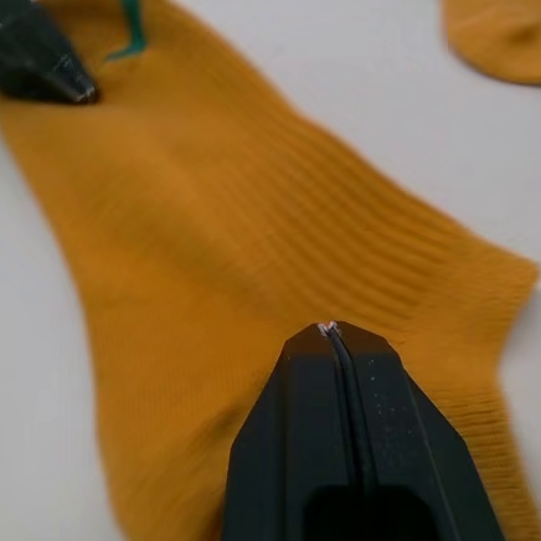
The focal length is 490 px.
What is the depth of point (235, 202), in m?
0.125
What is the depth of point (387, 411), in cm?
6.6
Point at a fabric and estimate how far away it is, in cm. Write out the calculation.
Pixel: (219, 225)
Opposite edges: (78, 292), (537, 271)
Size in pixels = √((537 − 78)² + (292 − 271)²) = 459 px
Real size ≈ 10.6 cm
Depth = focal length × real size ÷ size in pixels = 490 × 10.6 ÷ 459 = 11.3 cm
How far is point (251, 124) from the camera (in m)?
0.144
